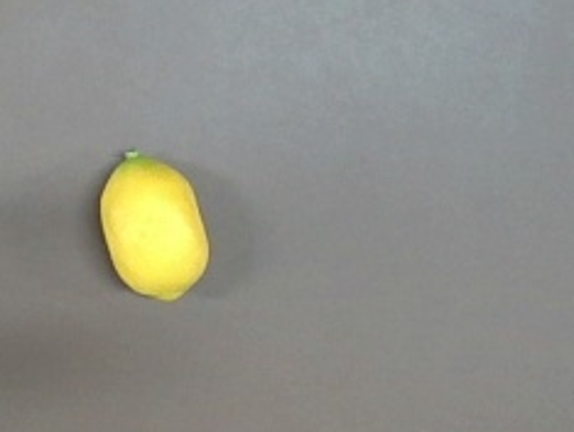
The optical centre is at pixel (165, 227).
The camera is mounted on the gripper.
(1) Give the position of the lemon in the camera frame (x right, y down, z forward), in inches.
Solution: [-0.3, -0.2, 21.6]
